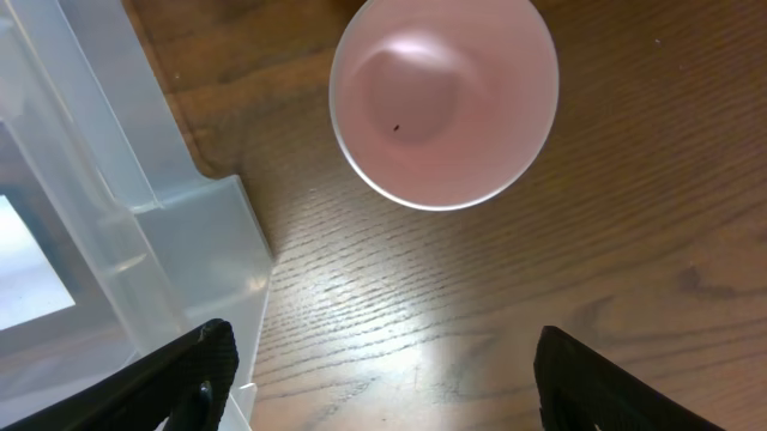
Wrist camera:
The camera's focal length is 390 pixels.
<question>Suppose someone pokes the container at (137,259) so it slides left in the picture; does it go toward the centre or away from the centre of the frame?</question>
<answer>Away from the centre</answer>
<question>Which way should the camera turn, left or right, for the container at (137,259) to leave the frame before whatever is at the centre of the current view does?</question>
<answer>Right</answer>
